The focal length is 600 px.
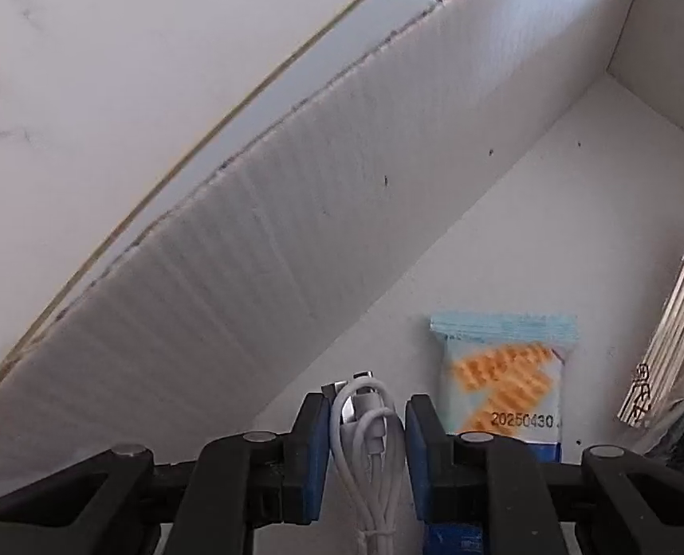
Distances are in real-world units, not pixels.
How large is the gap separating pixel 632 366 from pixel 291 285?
0.124 meters

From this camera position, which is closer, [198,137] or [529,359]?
[529,359]

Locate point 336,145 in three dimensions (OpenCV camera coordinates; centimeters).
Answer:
(-0.1, -2.8, 12.4)

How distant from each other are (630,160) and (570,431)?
0.116m

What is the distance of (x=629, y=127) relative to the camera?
0.229 meters

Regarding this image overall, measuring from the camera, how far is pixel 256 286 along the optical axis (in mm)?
137

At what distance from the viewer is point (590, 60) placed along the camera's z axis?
8.36 inches

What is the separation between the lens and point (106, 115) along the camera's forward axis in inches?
10.13

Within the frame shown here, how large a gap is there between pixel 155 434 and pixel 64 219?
0.441 feet

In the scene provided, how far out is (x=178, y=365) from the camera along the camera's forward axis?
13.2 centimetres

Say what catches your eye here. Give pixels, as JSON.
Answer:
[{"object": "coiled white cable", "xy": [367, 452]}]

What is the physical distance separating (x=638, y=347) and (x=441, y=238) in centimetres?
8.2

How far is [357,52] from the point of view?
26.0 centimetres

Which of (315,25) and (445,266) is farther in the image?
(315,25)

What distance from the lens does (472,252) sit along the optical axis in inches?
8.33

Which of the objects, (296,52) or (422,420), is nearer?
(422,420)

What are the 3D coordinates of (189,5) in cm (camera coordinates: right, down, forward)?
(-8.2, -14.2, 28.4)

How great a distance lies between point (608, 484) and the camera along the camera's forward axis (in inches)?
3.20
